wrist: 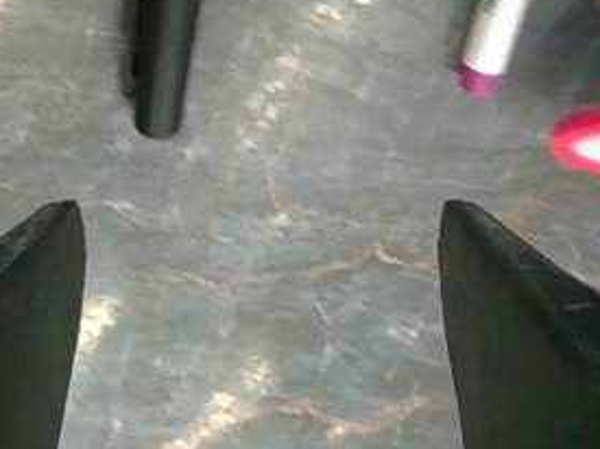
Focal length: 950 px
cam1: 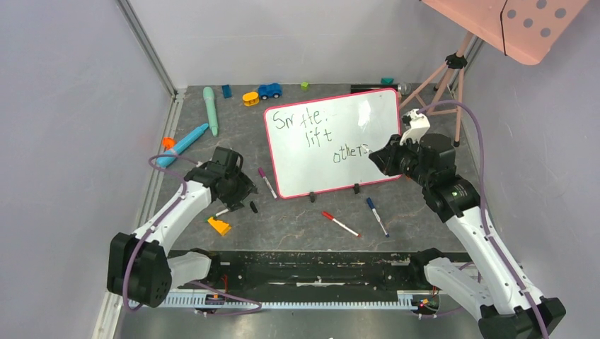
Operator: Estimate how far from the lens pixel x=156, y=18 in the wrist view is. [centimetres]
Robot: 18.4 cm
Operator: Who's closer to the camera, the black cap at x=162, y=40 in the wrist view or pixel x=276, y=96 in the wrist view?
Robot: the black cap at x=162, y=40 in the wrist view
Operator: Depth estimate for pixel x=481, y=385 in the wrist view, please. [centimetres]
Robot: 11.6 cm
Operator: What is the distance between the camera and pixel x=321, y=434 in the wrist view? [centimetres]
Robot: 32.3 cm
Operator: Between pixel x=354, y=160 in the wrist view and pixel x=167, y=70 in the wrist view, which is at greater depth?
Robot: pixel x=354, y=160 in the wrist view
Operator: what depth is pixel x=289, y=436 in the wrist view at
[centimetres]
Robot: 31.7 cm
